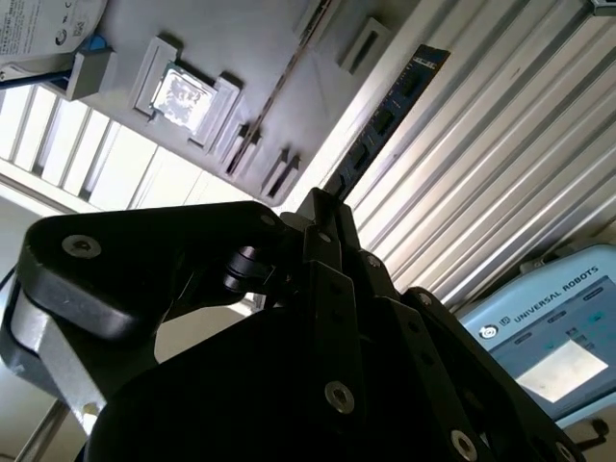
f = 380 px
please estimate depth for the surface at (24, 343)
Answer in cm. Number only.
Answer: 7.6
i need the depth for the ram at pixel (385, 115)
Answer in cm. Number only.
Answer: 14.8
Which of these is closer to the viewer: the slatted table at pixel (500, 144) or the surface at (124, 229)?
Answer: surface at (124, 229)
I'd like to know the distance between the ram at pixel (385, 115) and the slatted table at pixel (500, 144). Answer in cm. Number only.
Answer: 19.8
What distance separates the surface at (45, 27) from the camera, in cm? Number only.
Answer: 20.0
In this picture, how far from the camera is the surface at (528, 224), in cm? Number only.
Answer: 33.6
